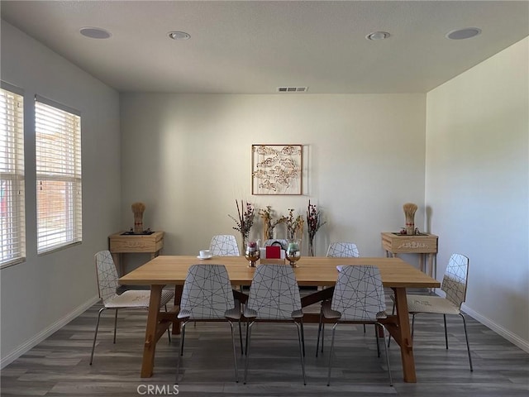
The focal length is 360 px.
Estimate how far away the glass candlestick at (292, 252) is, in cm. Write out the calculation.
Opposite edges: (293, 240), (293, 267)
Real size ≈ 22.4 cm
Apparent size = 267 - 240 = 27 px
Distance from the camera = focal length × real size / apparent size = 360 × 22.4 / 27 = 298.7 cm
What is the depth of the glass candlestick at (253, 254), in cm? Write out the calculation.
Opposite edges: (252, 241), (252, 267)
Real size ≈ 21.2 cm
Apparent size = 267 - 241 = 26 px
Distance from the camera = focal length × real size / apparent size = 360 × 21.2 / 26 = 293.5 cm
